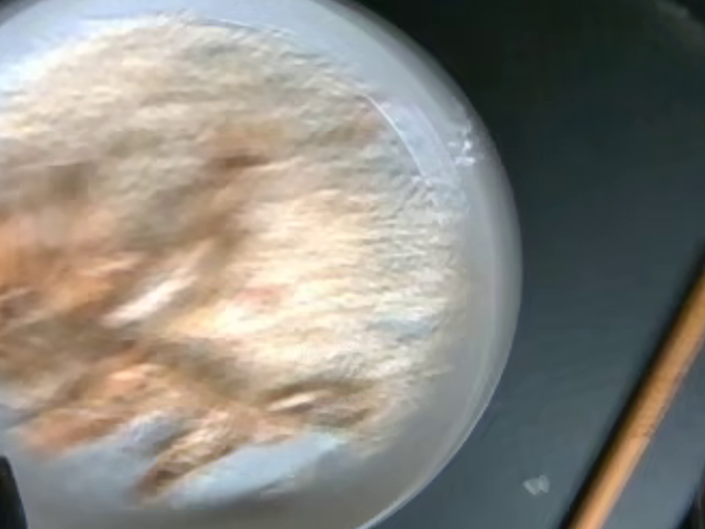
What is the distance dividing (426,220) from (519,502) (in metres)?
0.11

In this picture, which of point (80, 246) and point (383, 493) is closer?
point (80, 246)

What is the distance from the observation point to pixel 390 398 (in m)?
0.24

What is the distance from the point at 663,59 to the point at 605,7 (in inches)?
1.03

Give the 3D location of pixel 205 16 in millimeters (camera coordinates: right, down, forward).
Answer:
(-43, -72, 201)

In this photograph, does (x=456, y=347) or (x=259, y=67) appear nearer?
(x=259, y=67)

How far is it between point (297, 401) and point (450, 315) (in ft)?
0.19

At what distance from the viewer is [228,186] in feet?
0.67

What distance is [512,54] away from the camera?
0.22m

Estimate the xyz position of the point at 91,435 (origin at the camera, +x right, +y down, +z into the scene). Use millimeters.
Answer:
(-85, 56, 230)

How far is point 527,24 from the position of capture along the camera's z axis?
21.6cm

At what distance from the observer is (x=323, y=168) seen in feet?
0.70

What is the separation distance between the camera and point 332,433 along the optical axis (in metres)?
0.24

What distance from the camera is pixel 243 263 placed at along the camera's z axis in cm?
20.7

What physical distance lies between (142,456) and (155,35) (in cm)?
13.5

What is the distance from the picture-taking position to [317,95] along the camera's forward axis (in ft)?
0.69

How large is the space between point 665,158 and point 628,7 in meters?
0.05

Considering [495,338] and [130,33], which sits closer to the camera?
[130,33]

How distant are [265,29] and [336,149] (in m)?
0.04

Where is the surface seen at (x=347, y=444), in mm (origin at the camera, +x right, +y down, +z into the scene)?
(-2, 62, 242)

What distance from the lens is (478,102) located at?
22.0 centimetres
